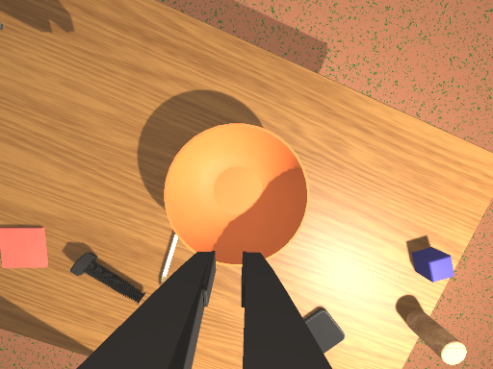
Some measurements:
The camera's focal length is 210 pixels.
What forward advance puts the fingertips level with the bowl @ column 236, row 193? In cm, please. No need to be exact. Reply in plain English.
About 22 centimeters.
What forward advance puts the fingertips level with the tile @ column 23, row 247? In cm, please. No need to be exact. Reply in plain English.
About 19 centimeters.
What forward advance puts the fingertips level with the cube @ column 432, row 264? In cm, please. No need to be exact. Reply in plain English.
About 18 centimeters.
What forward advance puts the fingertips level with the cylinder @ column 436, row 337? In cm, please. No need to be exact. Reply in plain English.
About 15 centimeters.
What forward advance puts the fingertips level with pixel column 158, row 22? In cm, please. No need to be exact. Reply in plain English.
About 26 centimeters.
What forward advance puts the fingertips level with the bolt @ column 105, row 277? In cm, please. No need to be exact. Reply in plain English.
About 17 centimeters.
